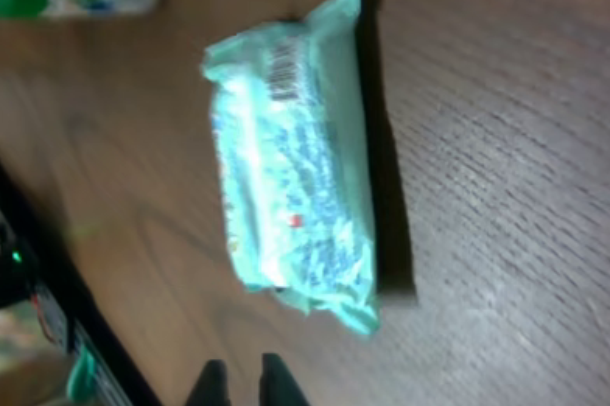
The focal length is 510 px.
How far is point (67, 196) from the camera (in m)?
0.467
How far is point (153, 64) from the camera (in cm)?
29.4
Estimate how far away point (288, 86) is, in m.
0.184
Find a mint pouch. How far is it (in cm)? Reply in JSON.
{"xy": [279, 69], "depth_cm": 18.6}
